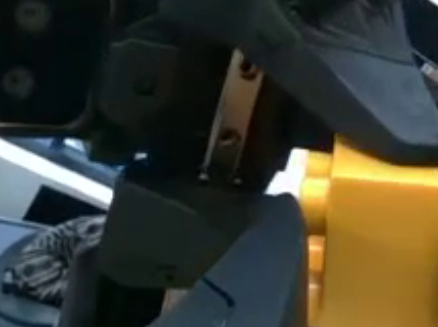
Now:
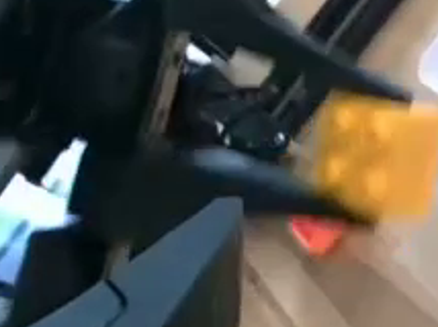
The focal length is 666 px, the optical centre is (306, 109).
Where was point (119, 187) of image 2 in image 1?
moved
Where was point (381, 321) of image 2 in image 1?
out of view
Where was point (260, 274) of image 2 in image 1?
out of view
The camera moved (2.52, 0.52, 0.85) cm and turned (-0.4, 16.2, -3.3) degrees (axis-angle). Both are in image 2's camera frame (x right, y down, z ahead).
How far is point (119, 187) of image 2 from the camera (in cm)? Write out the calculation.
Same point in image 1: it moved, so can't triangulate
Estimated depth: about 21.1 cm
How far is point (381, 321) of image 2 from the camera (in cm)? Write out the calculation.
Same point in image 1: out of view, so can't triangulate
Estimated depth: about 45.0 cm
